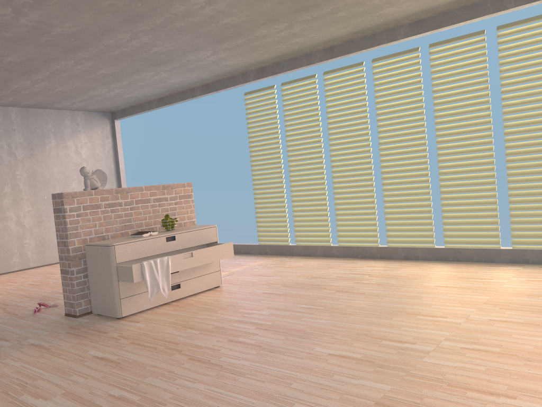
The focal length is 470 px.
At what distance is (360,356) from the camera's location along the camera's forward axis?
99.9 inches

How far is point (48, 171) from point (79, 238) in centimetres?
406

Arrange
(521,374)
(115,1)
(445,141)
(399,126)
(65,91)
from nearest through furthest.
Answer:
(521,374) → (115,1) → (445,141) → (399,126) → (65,91)

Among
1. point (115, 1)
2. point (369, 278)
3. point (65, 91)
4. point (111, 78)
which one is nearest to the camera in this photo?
point (115, 1)

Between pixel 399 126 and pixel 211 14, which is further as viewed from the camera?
pixel 399 126

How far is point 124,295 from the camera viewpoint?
3.78 metres

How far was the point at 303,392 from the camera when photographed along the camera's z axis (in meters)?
2.17

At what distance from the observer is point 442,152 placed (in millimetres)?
4793

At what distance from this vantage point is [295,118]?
19.3ft

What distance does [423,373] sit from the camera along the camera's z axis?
225 centimetres

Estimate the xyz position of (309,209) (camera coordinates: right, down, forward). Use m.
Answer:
(0.48, 0.08, 5.90)

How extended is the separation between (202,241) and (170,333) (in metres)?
1.30

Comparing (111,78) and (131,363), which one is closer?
(131,363)

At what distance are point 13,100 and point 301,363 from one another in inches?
241

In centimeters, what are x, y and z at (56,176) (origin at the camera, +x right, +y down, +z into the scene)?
(-345, -43, 757)

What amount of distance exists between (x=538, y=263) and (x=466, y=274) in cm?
73

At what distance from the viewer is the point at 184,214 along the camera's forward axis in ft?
16.0

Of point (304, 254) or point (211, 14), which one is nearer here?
point (211, 14)

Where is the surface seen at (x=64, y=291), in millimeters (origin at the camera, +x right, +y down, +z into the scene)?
(-1771, 757, 4033)

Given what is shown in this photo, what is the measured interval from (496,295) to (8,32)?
4.49 meters

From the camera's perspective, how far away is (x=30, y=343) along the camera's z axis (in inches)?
132

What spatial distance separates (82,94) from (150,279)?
406cm

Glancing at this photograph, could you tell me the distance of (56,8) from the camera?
11.9 ft
